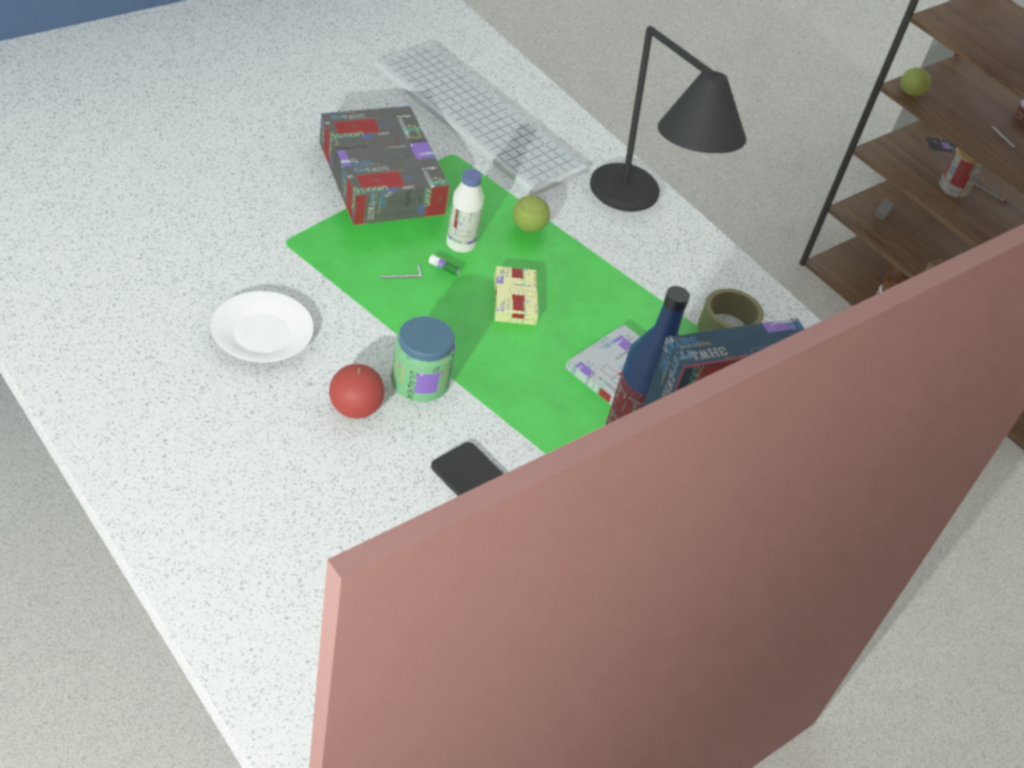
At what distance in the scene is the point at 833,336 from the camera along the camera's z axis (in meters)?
1.206

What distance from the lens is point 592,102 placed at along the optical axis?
3.819 meters

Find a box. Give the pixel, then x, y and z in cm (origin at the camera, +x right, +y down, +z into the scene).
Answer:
[383,165], at (-20.7, -35.1, 207.6)

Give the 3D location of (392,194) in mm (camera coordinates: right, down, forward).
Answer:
(-189, -300, 2041)

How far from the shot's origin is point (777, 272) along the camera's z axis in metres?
3.416

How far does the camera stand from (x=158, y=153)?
210.7 cm

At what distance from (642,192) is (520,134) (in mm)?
244

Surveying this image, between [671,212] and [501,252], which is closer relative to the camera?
[501,252]

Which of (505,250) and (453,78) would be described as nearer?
(505,250)

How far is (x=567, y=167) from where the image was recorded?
222.4 cm

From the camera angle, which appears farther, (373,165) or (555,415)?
(373,165)

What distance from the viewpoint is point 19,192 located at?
6.538 feet

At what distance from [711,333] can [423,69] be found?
101.0cm

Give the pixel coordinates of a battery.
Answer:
[445, 265]

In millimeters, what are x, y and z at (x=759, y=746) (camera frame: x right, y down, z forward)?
(445, 652, 2320)

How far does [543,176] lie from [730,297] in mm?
399

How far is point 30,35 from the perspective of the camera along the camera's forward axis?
2.271m

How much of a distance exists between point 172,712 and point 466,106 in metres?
1.204

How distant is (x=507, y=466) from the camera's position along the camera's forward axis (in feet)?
5.813
